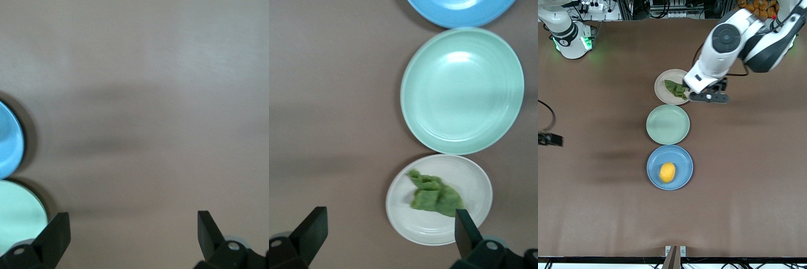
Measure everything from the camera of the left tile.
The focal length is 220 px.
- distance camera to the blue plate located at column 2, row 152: 0.473 m.
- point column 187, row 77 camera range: 0.400 m.
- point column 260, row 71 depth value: 0.380 m.
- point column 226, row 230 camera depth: 0.471 m.
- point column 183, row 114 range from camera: 0.419 m.
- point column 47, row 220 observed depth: 0.496 m.
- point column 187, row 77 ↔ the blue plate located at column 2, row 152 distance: 0.410 m.
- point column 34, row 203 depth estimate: 0.489 m.
